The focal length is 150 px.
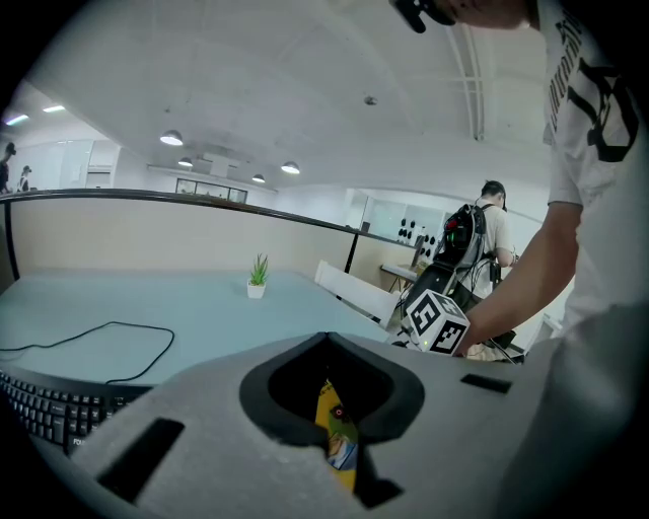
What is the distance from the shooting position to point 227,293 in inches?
16.27

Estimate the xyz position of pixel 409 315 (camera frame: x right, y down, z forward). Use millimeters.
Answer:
(155, 107, 245)

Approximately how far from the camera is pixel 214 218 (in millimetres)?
475

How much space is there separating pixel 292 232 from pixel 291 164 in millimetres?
3935

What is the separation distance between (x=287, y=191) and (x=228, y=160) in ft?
8.436

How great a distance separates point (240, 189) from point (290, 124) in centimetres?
339.4

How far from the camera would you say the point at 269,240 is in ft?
2.134

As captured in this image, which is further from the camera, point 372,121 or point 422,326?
point 372,121

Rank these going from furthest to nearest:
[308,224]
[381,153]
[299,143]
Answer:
[299,143], [381,153], [308,224]

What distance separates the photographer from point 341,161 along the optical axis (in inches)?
158.87

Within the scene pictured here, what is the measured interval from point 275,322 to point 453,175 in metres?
3.570

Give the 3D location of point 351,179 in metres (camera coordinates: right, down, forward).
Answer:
(0.769, -2.089, 3.864)

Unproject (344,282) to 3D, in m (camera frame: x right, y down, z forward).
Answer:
(0.088, 0.107, 0.622)

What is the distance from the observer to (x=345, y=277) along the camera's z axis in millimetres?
623

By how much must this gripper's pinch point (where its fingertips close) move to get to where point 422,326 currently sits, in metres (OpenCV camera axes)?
(0.146, 0.056, 0.091)

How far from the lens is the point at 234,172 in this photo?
5.011 meters

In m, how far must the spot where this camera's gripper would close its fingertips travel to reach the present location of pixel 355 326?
0.362

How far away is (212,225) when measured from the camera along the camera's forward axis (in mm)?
477

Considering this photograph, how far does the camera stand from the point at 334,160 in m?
4.202

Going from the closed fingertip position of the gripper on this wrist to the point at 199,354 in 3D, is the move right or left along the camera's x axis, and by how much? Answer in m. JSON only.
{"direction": "left", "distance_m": 0.234}

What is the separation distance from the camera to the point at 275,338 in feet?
1.021

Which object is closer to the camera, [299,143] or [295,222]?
[295,222]

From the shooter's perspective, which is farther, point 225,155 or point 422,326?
point 225,155

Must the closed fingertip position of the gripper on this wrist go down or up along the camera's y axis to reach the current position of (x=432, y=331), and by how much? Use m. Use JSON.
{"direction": "down", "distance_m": 0.055}

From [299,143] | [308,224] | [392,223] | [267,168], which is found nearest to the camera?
[308,224]

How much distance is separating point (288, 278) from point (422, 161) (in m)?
3.589

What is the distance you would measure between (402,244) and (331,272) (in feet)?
4.766
